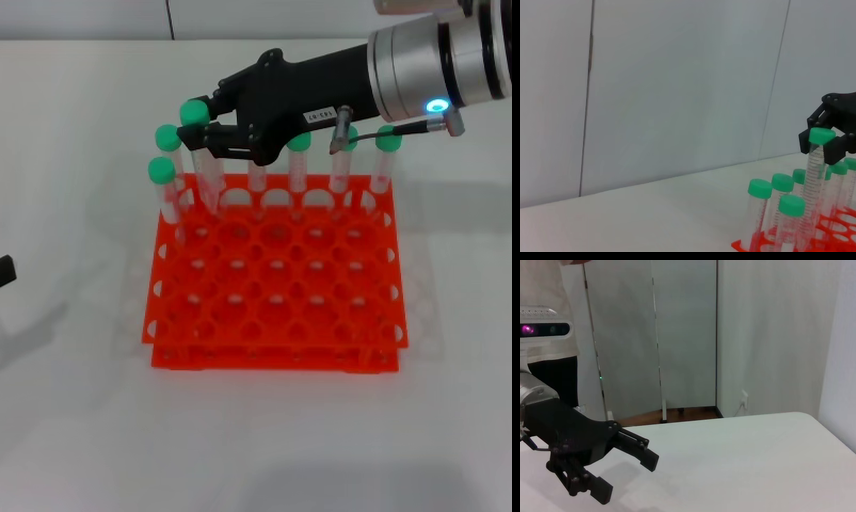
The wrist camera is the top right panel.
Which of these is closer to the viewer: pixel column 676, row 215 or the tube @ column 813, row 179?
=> the tube @ column 813, row 179
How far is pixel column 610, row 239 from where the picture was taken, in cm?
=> 43.4 centimeters
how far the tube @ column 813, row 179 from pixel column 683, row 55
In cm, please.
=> 30.4 centimeters
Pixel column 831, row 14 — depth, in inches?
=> 30.6 inches
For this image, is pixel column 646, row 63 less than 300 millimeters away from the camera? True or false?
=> false
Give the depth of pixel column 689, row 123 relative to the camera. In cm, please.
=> 62.7 centimeters
